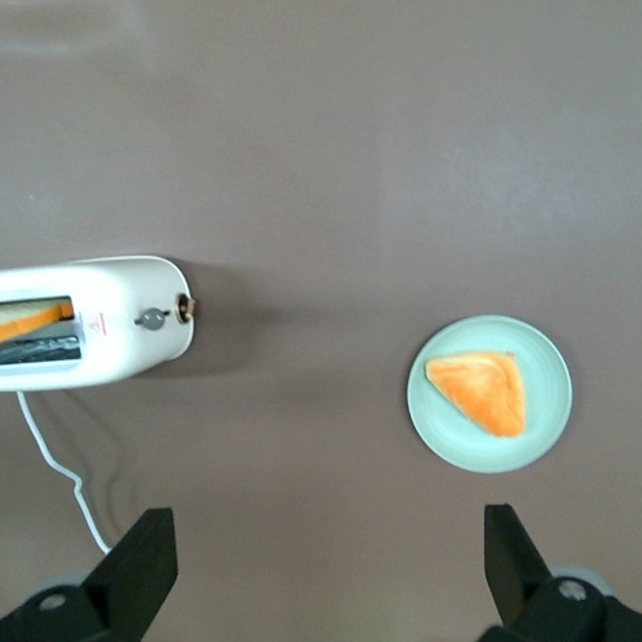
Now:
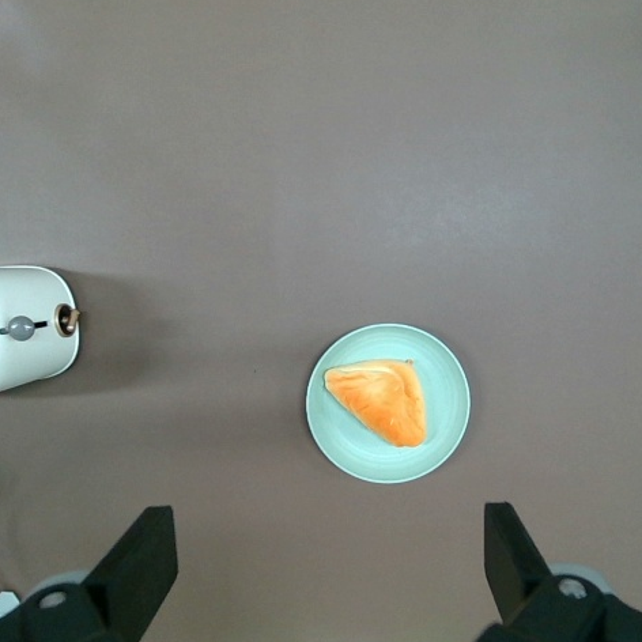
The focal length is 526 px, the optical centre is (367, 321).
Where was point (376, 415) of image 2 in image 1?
[477, 406]
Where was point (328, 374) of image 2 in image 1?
[430, 365]
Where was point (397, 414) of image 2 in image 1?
[498, 405]
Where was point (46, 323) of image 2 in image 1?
[169, 311]
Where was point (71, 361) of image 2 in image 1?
[187, 345]
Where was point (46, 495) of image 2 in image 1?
[163, 468]
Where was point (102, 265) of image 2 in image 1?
[214, 256]
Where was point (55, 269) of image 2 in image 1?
[170, 259]
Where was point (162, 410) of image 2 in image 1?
[269, 393]
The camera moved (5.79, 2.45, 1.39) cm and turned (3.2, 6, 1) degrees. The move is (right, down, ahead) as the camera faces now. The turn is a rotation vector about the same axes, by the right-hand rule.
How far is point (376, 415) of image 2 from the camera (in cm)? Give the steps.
In image 1: (477, 406)
Lens distortion: small
With the camera's turn undone = (477, 406) rotated by (-3.2, -6, -1) degrees = (423, 433)
Disparity in x = 423 − 376 = 47 px
Pixels from centre = 423 − 367 = 56 px
Depth = (focal length × move right − pixels from centre × move ahead) / disparity = (526 × 5.79 − 56 × 1.39) / 47 = (3045.54 − 77.84) / 47 = 2967.7 / 47 = 63.1 cm
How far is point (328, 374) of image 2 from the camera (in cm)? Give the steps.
In image 1: (430, 365)
Lens distortion: small
With the camera's turn undone = (430, 365) rotated by (-3.2, -6, -1) degrees = (376, 394)
Disparity in x = 376 − 328 = 48 px
Pixels from centre = 376 − 367 = 9 px
Depth = (focal length × move right − pixels from centre × move ahead) / disparity = (526 × 5.79 − 9 × 1.39) / 48 = (3045.54 − 12.51) / 48 = 3033.03 / 48 = 63.2 cm
